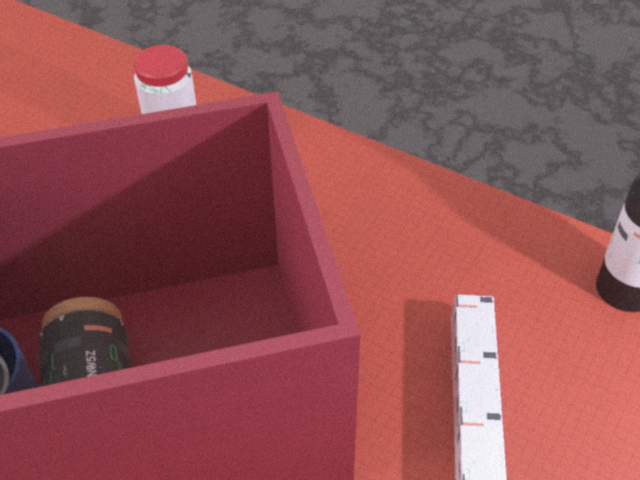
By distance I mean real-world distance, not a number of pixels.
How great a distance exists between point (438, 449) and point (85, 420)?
0.328 metres

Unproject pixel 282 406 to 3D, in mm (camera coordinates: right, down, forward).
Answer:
(-27, 119, 629)

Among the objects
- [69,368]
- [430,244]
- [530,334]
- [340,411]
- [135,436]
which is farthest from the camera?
[430,244]

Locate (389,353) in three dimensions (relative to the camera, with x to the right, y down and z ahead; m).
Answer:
(0.066, 0.108, 0.837)

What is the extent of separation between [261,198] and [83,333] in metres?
0.203

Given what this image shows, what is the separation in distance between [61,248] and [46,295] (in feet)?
0.224

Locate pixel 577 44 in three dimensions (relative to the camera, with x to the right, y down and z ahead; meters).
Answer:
(0.788, -0.599, 2.690)

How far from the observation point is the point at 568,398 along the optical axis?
2.635 feet

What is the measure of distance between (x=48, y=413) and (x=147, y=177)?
0.875ft

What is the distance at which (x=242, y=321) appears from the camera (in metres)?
0.859

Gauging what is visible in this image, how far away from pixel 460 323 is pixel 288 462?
216 mm

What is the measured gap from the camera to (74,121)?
1059mm

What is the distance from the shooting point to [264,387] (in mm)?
604

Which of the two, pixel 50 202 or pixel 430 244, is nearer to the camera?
pixel 50 202

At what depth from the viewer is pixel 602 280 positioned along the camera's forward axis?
2.846 ft

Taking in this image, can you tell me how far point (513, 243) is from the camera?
3.038 ft

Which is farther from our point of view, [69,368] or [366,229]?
[366,229]

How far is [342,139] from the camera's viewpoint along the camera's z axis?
1.034 metres

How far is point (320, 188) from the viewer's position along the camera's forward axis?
3.219 feet

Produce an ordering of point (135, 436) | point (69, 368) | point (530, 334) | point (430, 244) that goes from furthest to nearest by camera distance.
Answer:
point (430, 244), point (530, 334), point (69, 368), point (135, 436)

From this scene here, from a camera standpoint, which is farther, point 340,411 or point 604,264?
point 604,264

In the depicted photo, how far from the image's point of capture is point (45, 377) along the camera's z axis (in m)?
0.746

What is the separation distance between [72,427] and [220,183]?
0.288 metres
